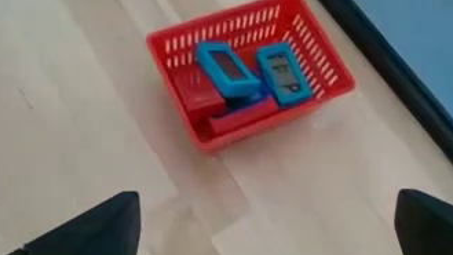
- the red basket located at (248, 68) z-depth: 44 cm
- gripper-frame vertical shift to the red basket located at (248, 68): down: 4 cm
